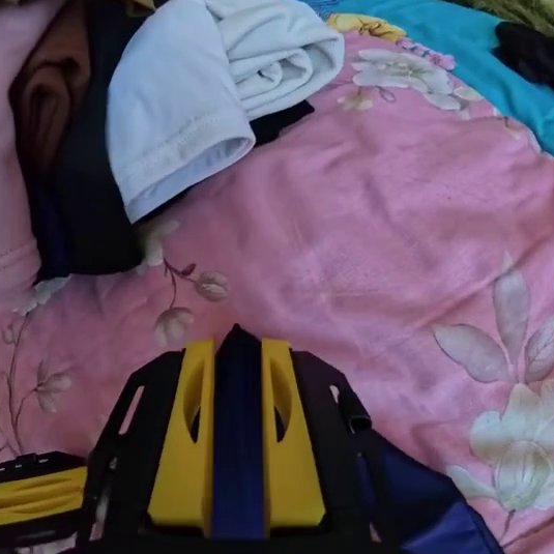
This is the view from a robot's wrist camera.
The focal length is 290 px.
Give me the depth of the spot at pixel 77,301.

roughly 23.8cm

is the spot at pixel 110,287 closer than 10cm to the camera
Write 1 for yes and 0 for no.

0

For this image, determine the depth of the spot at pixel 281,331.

roughly 17.7cm

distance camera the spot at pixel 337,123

roughly 23.8cm

